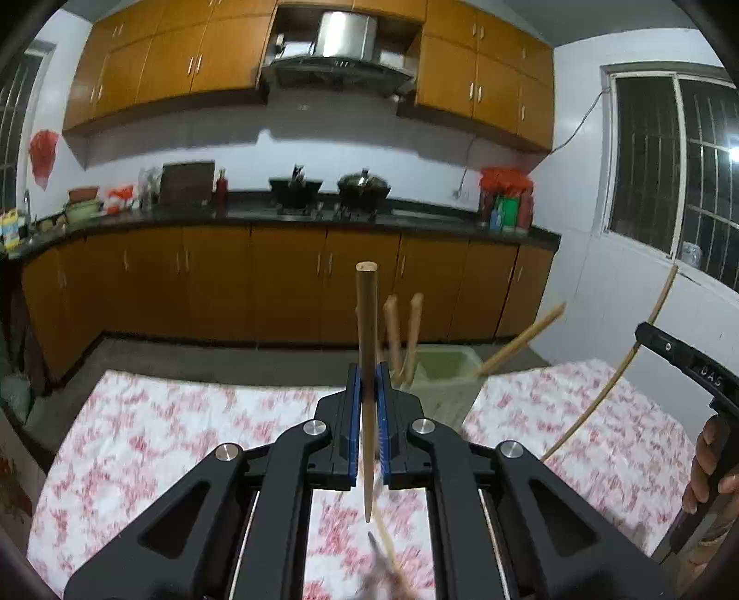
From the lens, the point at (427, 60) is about 1.24 m away.
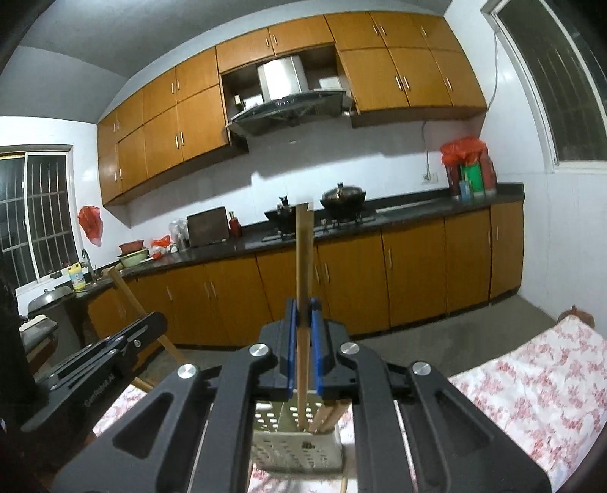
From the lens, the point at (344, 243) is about 1.32 m away.
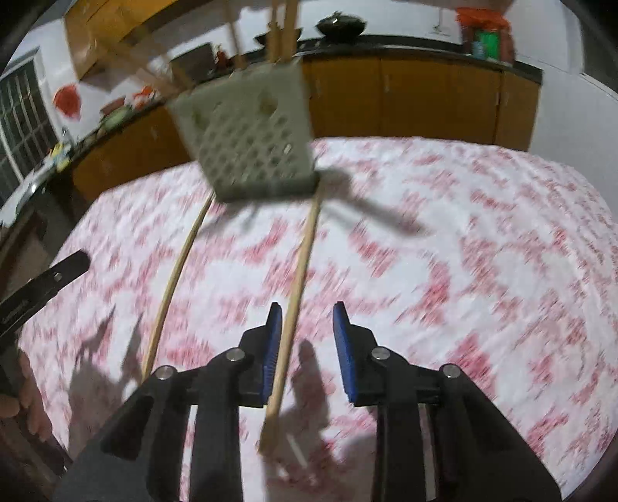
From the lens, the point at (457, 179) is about 0.24 m away.
